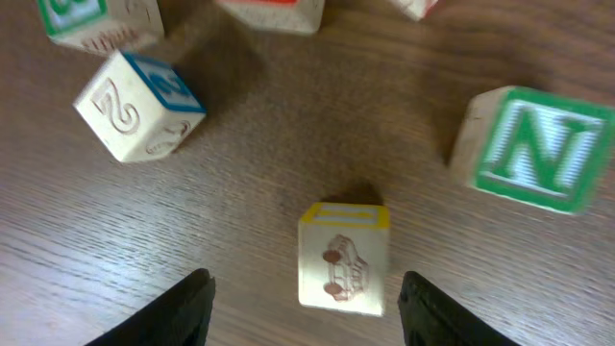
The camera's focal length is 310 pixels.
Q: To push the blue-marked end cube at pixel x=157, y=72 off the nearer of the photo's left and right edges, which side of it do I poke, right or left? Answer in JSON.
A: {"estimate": "right"}
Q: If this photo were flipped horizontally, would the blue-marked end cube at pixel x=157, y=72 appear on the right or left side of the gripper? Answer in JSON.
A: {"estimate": "right"}
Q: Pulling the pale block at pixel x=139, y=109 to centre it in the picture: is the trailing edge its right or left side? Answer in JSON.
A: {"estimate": "left"}
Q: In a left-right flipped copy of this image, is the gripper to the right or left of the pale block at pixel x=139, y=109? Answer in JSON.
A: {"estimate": "left"}
